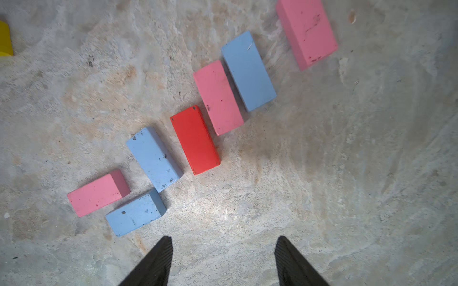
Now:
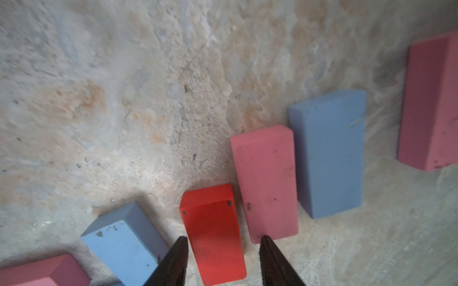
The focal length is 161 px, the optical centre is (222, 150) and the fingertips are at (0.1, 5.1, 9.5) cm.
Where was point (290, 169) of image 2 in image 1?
[224, 79]
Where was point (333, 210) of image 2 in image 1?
[259, 102]
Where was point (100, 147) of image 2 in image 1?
[134, 97]
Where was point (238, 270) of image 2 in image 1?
[213, 156]
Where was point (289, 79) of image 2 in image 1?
[218, 40]
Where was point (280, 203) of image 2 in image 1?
[225, 102]
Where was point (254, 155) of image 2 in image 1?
[204, 76]
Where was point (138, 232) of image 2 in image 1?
[154, 136]
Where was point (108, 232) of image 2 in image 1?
[138, 136]
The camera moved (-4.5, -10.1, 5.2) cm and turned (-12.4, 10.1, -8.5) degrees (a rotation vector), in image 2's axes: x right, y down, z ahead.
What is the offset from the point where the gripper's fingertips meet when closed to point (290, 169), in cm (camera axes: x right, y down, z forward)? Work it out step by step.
Match in image 1: (224, 79)
Lens distortion: small
Corrected for the turn = (224, 79) rotated by (12.4, -10.1, 8.5) degrees = (209, 30)
Shift in y = 30 − 169 = -139 px
Pixels from centre = 30 − 150 = -120 px
Depth = (focal length × move down − pixels from centre × move ahead) ÷ shift = (161 × (-10.1) − (-120) × 5.2) ÷ (-139) = (-1626.1 − (-624)) ÷ (-139) = -1002.1 ÷ (-139) = 7.2 cm
Right of the camera = (x − centre x) × depth ÷ focal length = (290 − 222) × 7.2 ÷ 161 = 3.0 cm
Down from the camera = (y − centre y) × depth ÷ focal length = (169 − 150) × 7.2 ÷ 161 = 0.8 cm
Offset = (right, down, depth) − fingertips = (3.0, 0.8, 7.2) − (0.1, 5.1, 9.5) = (2.9, -4.3, -2.3) cm
Would closing now pinch that exact spot? no
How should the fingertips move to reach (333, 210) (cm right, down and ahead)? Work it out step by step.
Match in image 1: (259, 102)
Lens distortion: small
Corrected for the turn = (259, 102) rotated by (12.4, -10.1, 8.5) degrees = (242, 67)
Shift in y = 67 − 210 = -143 px
Pixels from centre = 67 − 150 = -83 px
Depth = (focal length × move down − pixels from centre × move ahead) ÷ shift = (161 × (-10.1) − (-83) × 5.2) ÷ (-143) = (-1626.1 − (-431.6)) ÷ (-143) = -1194.5 ÷ (-143) = 8.4 cm
Right of the camera ≈ 5.8 cm
Down from the camera ≈ 2.9 cm
Offset = (right, down, depth) − fingertips = (5.8, 2.9, 8.4) − (0.1, 5.1, 9.5) = (5.7, -2.2, -1.1) cm
Would closing now pinch that exact spot? no
